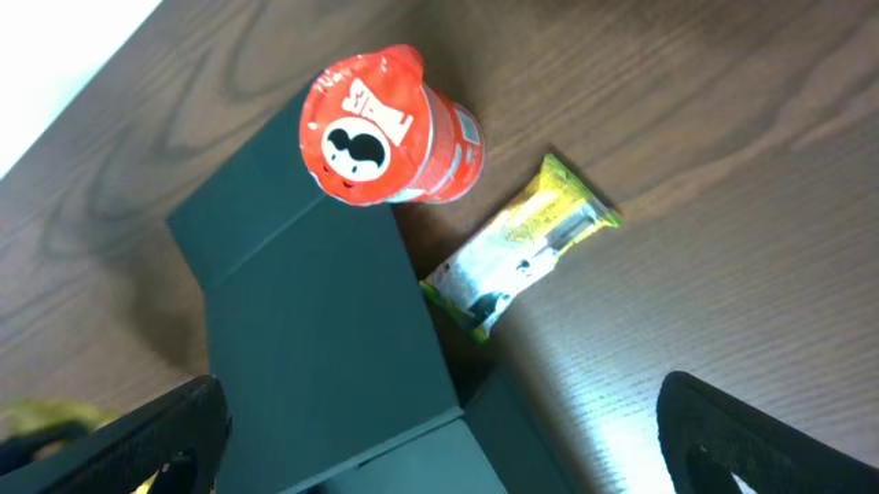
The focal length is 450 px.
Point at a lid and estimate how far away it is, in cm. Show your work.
Position in the image: (364, 121)
Endpoints: (354, 57), (375, 202)
Apparent size = √((375 − 354)² + (202 − 57)²) = 147 px
Physical size ≈ 6.8 cm
Depth = focal length × physical size / apparent size = 450 × 6.8 / 147 = 20.8 cm
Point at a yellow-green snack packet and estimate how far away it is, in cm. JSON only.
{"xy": [556, 213], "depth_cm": 25.4}
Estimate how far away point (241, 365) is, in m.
0.327
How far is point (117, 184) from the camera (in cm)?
41.1
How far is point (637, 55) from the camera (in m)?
0.254
